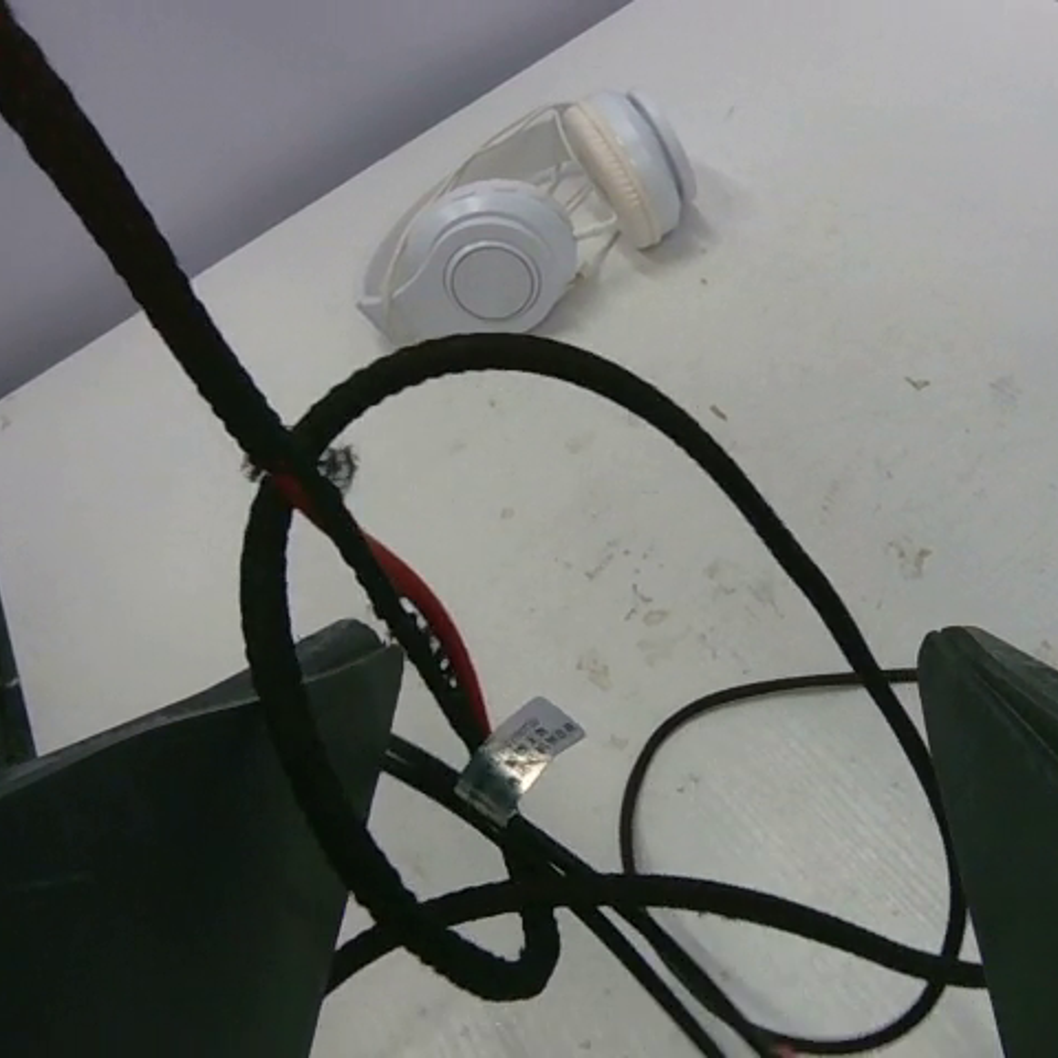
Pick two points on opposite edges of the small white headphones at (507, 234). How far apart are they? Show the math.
Actual span ≈ 18.7 cm
Endpoints: (377, 325), (668, 125)
Span in pixels = √((668 - 377)² + (325 - 125)²) = 353 px
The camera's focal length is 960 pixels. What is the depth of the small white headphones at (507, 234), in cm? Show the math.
Distance = focal length · actual span / span in pixels = 960 · 18.7 / 353 = 50.9 cm
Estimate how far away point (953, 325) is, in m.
0.450
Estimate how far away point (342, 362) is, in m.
0.557
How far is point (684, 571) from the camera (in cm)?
40.6
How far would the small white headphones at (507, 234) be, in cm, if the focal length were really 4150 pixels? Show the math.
Distance = focal length · actual span / span in pixels = 4150 · 18.7 / 353 = 219.8 cm
